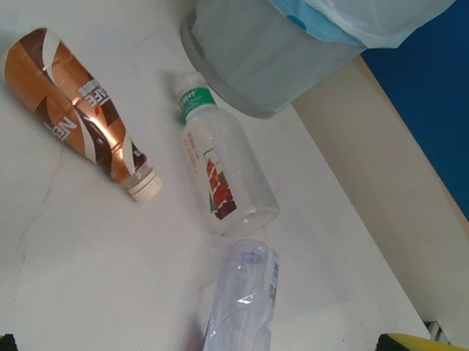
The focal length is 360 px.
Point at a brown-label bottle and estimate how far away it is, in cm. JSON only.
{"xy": [79, 101], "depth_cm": 28.9}
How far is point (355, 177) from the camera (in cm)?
66.3
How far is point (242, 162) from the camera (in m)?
0.369
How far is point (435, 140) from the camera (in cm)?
57.0
